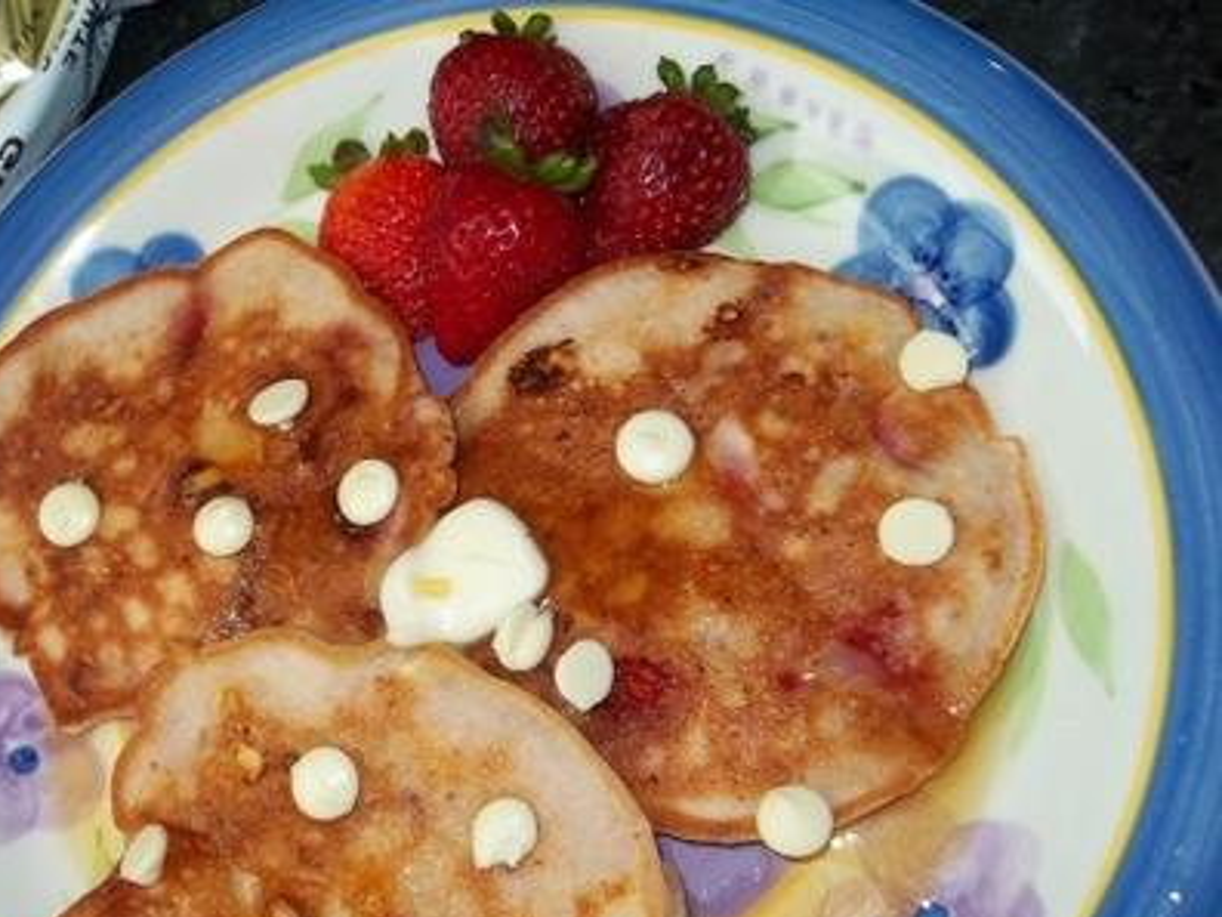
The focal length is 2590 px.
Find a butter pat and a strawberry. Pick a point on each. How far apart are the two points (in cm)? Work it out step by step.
Butter pat: at (461, 578), depth ≈ 46.7 cm
Strawberry: at (668, 168), depth ≈ 46.8 cm
Offset across the image ≈ 8.3 cm
Depth offset = 46.8 − 46.7 = 0.1 cm
Distance = √(offset across the image² + depth offset²) = √(8.3² + 0.1²) = 8.3 cm
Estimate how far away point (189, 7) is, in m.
0.55
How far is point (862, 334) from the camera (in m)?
0.47
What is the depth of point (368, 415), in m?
0.49
